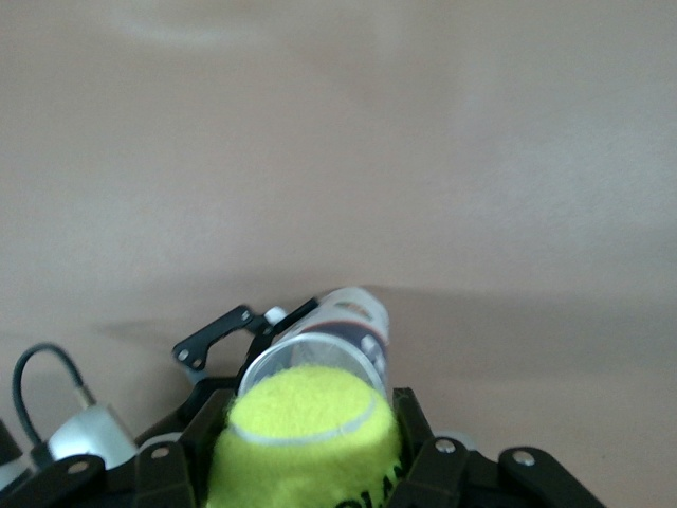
Question: What's the distance between the held ball at [307, 434] and the point at [397, 409]? Round it.
Answer: Best guess: 4cm.

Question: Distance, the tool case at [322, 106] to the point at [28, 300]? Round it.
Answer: I'd need a view that shows the tool case, and this one doesn't.

Question: Using depth, how far is the point at [15, 145] from the point at [112, 324]? Round it.
Answer: Best guess: 23cm.

